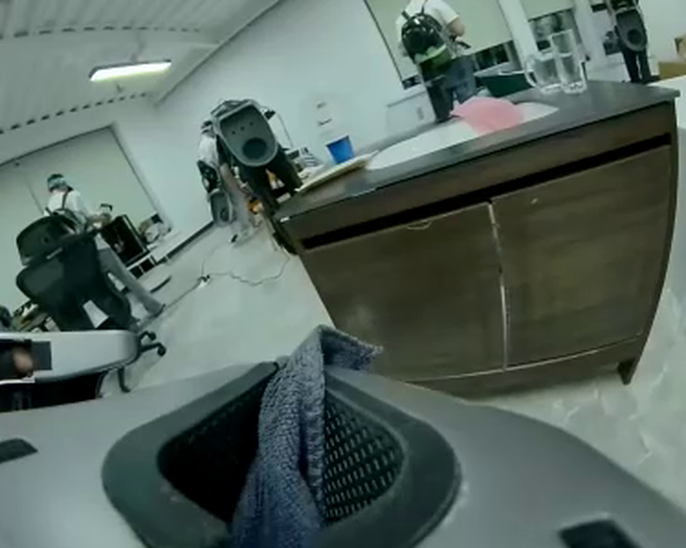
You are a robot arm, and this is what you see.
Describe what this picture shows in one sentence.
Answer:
A tilted view of a white-walled room shows a dark wooden cabinet with various items on top, several people working in the background, and a cloth draped over a grey and black device in the foreground.
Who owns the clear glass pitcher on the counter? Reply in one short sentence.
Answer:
I can't tell who owns it from the photo.
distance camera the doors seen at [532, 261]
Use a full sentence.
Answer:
The estimated depth of the doors seen at [532, 261] from the camera is 0.51 m.
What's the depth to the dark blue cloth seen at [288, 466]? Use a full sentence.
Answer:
From the viewpoint of this photo, the dark blue cloth seen at [288, 466] is 0.09 m away.
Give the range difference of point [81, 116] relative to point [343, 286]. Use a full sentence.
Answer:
Relative to point [343, 286], point [81, 116] is further back by 2.01 m.
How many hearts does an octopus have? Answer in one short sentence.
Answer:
An octopus has three hearts.
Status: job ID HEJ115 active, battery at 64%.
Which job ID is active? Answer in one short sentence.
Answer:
The active job ID is HEJ115.
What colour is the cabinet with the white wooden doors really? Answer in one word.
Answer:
Brown
